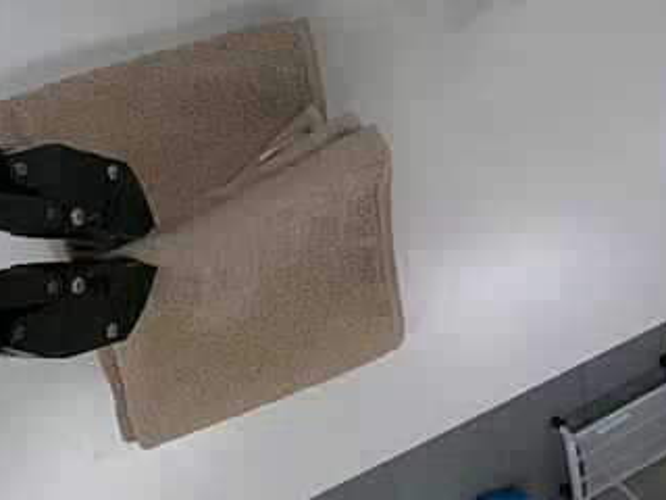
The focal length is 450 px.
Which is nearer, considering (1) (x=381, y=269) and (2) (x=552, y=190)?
(1) (x=381, y=269)

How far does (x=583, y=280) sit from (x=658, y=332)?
1717 mm

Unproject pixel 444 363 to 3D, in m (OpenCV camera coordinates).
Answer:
(0.094, 0.097, 0.391)

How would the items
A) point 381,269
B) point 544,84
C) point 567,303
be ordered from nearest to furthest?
point 381,269
point 544,84
point 567,303

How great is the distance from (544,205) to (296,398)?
0.252 m

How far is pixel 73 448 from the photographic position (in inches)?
12.35

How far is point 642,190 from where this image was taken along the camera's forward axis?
399mm

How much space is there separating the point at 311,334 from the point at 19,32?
0.783 ft

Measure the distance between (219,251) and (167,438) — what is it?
5.03 inches

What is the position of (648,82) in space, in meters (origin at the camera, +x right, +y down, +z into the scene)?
(0.248, -0.132, 0.366)

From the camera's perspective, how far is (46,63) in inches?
9.59

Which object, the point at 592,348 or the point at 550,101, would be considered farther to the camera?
the point at 592,348

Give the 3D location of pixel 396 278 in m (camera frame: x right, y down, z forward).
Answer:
(0.040, 0.018, 0.289)

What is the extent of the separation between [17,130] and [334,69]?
0.611 ft

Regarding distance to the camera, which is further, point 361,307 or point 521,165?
point 521,165

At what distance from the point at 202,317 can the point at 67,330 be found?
10.6cm

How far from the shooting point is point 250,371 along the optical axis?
0.277 meters

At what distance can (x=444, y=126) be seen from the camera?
0.325 meters

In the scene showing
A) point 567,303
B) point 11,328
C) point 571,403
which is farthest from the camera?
point 571,403

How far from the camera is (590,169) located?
1.230ft

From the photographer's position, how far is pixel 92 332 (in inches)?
6.12

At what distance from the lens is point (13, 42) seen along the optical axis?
9.31 inches

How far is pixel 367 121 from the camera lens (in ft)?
1.009
